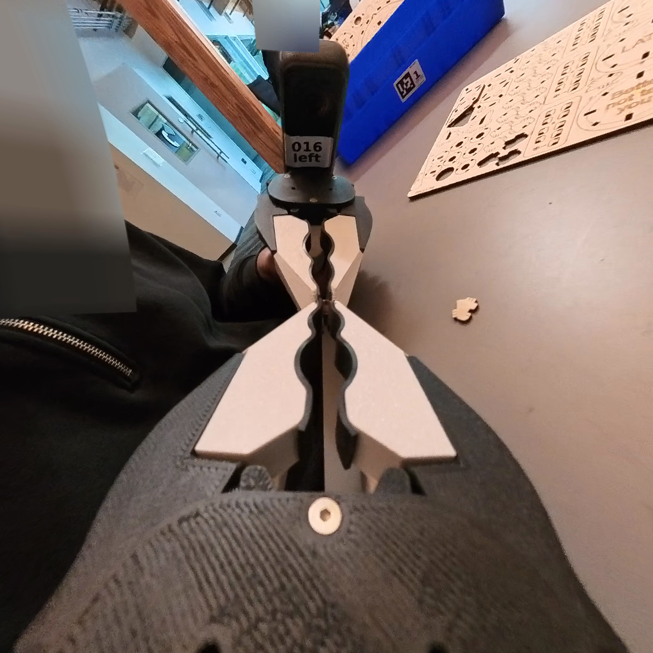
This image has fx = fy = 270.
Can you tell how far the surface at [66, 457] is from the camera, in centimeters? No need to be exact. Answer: 16 centimeters.
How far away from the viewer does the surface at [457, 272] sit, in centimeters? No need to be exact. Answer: 20 centimeters.
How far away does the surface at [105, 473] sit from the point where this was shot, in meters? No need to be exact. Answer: 0.17 meters.
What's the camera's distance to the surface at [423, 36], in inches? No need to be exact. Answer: 14 inches.
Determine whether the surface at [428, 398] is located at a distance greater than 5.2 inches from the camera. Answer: No.
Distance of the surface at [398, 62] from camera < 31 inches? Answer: Yes.
